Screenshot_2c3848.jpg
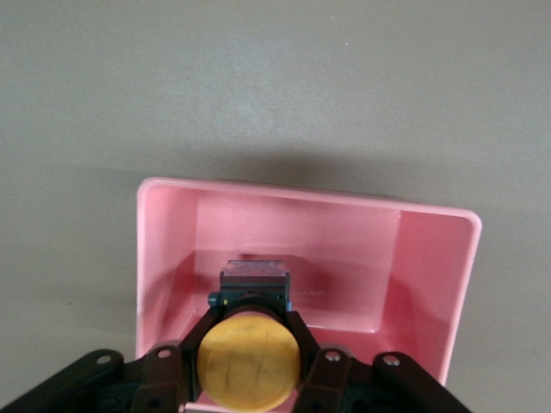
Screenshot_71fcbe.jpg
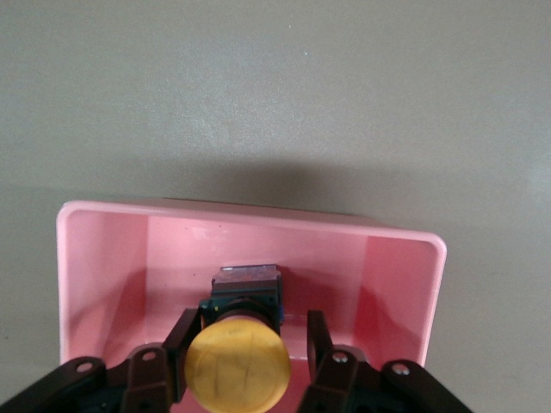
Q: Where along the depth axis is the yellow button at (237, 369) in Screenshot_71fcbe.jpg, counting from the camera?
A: About 120 mm
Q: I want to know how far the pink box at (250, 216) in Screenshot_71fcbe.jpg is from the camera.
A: About 131 mm
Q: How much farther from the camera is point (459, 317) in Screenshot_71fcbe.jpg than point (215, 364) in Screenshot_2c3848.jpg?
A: 88 mm
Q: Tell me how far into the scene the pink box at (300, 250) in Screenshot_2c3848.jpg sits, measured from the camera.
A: About 214 mm
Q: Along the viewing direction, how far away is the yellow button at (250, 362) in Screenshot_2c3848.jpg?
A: About 122 mm
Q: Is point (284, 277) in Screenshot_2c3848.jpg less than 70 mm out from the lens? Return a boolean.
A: False
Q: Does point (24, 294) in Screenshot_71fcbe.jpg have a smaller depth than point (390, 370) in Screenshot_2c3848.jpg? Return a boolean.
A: False
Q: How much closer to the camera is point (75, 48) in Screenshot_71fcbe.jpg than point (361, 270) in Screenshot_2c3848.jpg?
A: 41 mm
